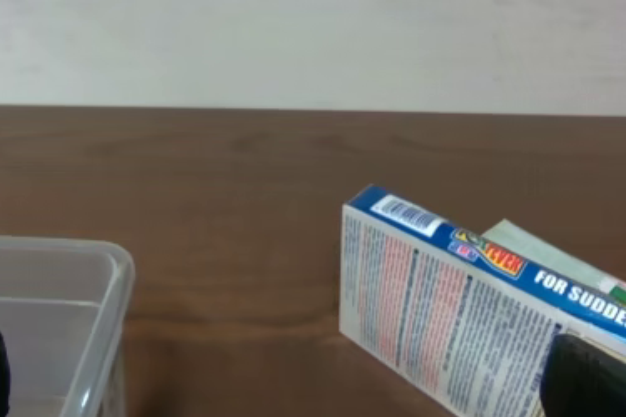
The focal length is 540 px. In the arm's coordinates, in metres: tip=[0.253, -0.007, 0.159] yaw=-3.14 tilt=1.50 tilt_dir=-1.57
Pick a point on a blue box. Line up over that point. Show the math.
Blue box: at (530, 331)
Where the gripper would land: below the image
Offset right in the image ≈ 0.105 m
Offset up in the image ≈ 0.100 m
Image right, in the arm's axes = (cos(yaw), sin(yaw)) = (cos(-3.14), sin(-3.14)) = (-1.000, -0.002)
Image up, in the arm's axes = (-sin(yaw), cos(yaw)) = (0.002, -1.000)
Move = offset right * image right + offset up * image up = 0.105 * (-1.000, -0.002) + 0.100 * (0.002, -1.000) = (-0.105, -0.100) m
New position = tip + move = (0.253, -0.007) + (-0.105, -0.100) = (0.148, -0.107) m
Distance to move = sqrt((-0.105)^2 + (-0.100)^2) = 0.145 m
Lined up before moving (within 0.02 m)? 0.145 >= 0.02, so no
